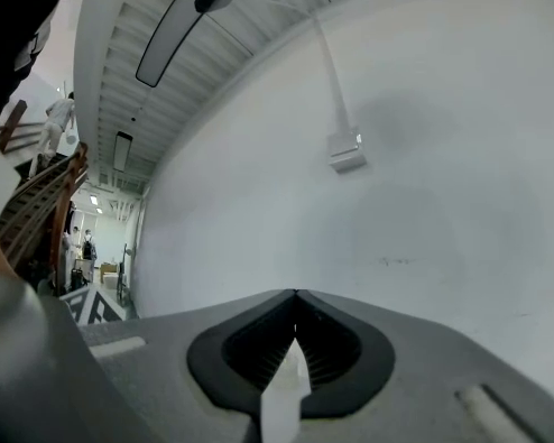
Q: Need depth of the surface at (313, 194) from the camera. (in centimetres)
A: 43 cm
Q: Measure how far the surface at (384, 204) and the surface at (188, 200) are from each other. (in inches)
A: 42 in
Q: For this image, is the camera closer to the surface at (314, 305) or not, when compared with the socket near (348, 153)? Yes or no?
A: yes
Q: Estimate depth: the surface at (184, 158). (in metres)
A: 1.33 m
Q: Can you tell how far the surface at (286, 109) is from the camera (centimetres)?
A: 56 cm
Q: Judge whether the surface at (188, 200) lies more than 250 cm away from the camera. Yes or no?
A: no
